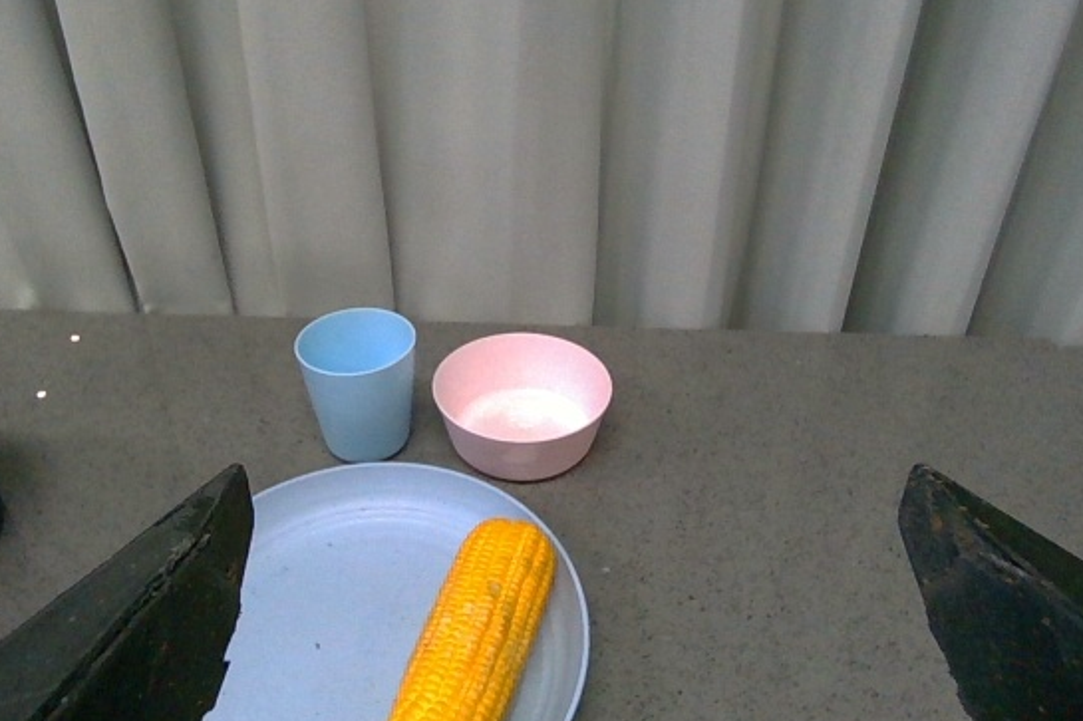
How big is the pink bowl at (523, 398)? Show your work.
Real span ~ 11.6 cm
Opposite edges: (438, 406), (607, 406)
Apparent span = 607 - 438 = 169 px
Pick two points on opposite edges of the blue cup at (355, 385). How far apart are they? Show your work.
Real span ~ 6.7 cm
Opposite edges: (307, 385), (412, 385)
Apparent span = 412 - 307 = 105 px
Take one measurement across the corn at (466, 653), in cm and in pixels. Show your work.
Real span ~ 4.8 cm
Opposite edges: (421, 636), (519, 674)
Apparent span = sqrt((519 - 421)**2 + (674 - 636)**2) = 105 px
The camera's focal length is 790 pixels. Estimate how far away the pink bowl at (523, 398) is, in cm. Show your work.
Distance from the camera = focal length * real span / apparent span = 790 * 11.6 / 169 = 54.2 cm
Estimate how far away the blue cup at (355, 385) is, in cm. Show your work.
Distance from the camera = focal length * real span / apparent span = 790 * 6.7 / 105 = 50.4 cm
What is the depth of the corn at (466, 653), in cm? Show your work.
Distance from the camera = focal length * real span / apparent span = 790 * 4.8 / 105 = 36.1 cm
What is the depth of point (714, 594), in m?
0.436
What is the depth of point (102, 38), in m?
0.549
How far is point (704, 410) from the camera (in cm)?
58.1
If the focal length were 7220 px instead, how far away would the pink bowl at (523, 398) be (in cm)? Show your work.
Distance from the camera = focal length * real span / apparent span = 7220 * 11.6 / 169 = 495.6 cm
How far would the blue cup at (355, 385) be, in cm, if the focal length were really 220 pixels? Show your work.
Distance from the camera = focal length * real span / apparent span = 220 * 6.7 / 105 = 14.0 cm
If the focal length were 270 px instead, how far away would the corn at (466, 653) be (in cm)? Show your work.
Distance from the camera = focal length * real span / apparent span = 270 * 4.8 / 105 = 12.3 cm
